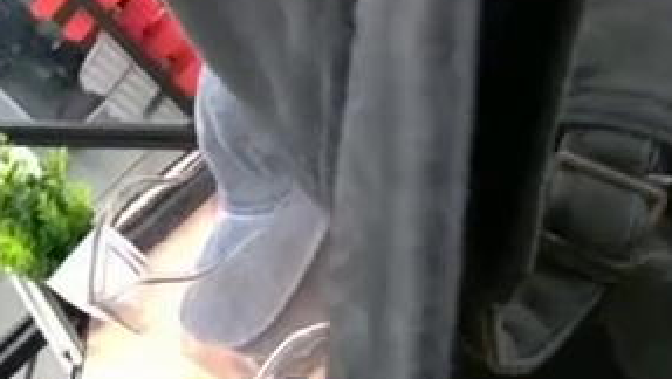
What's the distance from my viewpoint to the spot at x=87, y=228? 25.9 inches
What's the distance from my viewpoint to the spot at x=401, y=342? 2.9 inches
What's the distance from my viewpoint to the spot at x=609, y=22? 6.6 inches
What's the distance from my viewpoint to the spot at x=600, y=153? 6.6 inches
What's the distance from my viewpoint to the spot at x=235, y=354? 16.1 inches
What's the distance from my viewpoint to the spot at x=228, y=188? 15.9 inches
